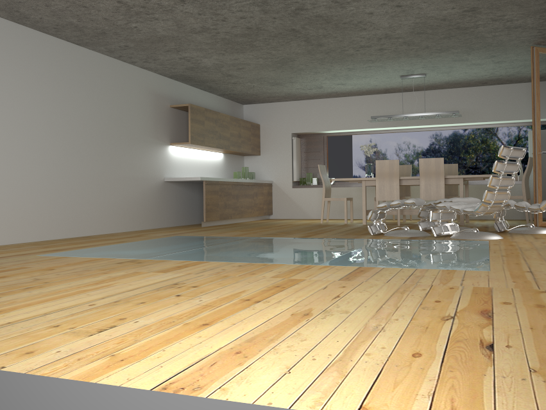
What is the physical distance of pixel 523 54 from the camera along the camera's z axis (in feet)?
26.8

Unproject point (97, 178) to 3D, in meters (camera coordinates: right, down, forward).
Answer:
(-2.35, -0.36, 7.54)

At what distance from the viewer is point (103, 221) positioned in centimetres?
767

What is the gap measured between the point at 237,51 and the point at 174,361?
255 inches

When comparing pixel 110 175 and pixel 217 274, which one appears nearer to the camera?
pixel 217 274

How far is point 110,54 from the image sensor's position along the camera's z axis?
7688 millimetres

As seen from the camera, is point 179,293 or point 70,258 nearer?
point 179,293

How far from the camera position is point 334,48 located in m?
7.60

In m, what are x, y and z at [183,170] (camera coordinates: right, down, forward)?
(-1.54, -0.59, 9.72)

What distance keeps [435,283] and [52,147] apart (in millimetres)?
5168

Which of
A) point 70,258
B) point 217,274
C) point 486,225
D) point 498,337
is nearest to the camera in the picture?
point 498,337

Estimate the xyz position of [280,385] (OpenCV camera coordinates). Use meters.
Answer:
(0.02, 0.47, 1.49)

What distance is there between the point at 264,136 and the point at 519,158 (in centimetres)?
665

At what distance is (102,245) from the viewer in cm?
591

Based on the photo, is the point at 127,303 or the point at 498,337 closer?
the point at 498,337

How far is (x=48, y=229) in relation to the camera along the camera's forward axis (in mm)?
6682

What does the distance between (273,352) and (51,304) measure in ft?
4.34

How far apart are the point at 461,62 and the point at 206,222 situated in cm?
466

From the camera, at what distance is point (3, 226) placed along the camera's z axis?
6.05m

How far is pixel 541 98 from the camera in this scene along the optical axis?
7653mm

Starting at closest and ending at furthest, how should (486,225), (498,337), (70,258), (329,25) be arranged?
1. (498,337)
2. (70,258)
3. (329,25)
4. (486,225)

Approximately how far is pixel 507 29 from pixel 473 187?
4259 millimetres

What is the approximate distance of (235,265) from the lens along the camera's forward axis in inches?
161
